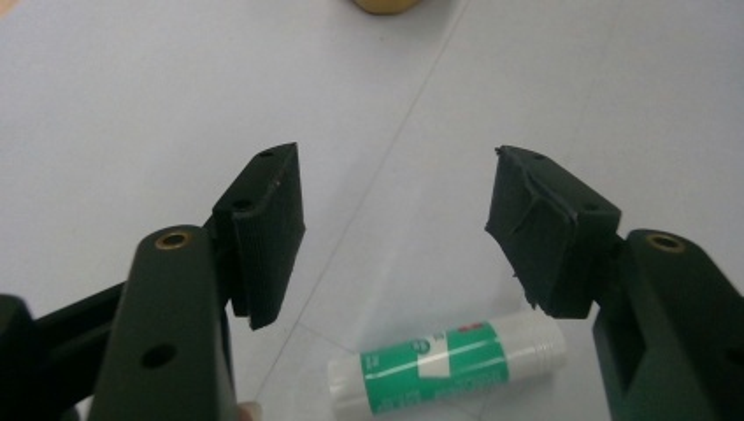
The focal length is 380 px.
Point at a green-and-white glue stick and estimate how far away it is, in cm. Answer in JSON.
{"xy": [479, 355], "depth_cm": 15.5}
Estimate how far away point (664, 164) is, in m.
0.20
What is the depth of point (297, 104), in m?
0.23
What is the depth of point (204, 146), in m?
0.22
